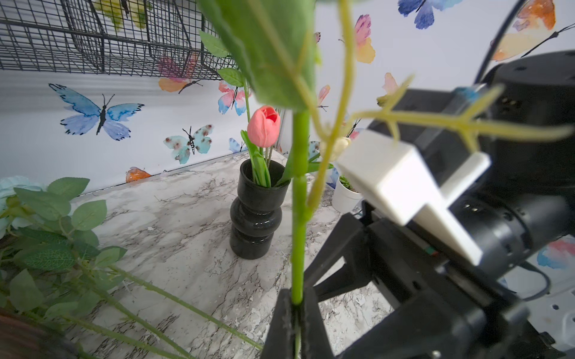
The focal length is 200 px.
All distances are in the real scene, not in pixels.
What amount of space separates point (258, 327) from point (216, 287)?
3.81 inches

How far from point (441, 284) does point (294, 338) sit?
0.078 m

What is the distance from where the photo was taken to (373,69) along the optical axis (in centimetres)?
61.4

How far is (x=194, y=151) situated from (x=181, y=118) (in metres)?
0.106

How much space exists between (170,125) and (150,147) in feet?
0.238

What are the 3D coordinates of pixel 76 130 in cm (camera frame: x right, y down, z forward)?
(-42.0, -9.7, 39.5)

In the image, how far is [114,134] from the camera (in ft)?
1.457

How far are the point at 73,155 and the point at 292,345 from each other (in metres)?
0.567

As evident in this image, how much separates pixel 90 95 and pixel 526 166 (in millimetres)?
599

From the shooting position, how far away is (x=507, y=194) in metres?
0.121

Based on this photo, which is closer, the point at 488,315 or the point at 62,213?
the point at 488,315

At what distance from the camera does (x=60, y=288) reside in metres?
0.286

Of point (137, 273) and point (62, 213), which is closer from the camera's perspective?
point (62, 213)

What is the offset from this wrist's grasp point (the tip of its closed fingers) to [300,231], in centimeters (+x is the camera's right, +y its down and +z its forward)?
(0.4, -3.3, -1.7)

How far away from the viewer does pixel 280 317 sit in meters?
0.074

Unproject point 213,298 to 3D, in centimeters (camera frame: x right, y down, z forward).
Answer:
(-13.3, 18.7, 34.7)

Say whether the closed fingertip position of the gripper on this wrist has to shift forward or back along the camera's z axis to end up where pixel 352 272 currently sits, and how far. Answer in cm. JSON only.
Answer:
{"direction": "forward", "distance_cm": 4.2}

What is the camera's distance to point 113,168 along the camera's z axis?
473mm

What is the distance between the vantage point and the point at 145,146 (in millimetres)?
506

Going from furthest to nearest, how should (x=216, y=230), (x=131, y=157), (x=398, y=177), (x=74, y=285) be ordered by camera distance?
(x=131, y=157)
(x=216, y=230)
(x=74, y=285)
(x=398, y=177)

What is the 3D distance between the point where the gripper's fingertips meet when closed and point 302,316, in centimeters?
2.1

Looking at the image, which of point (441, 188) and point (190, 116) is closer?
point (441, 188)

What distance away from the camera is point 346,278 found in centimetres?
13.8

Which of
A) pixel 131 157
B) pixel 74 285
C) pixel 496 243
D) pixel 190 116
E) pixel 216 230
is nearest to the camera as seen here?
pixel 496 243

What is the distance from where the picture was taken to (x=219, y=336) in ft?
1.014

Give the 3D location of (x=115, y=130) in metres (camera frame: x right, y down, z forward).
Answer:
(-0.385, -0.108, 0.442)

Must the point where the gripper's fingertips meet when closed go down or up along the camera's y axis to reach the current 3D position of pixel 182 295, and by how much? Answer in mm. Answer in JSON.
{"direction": "down", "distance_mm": 126}
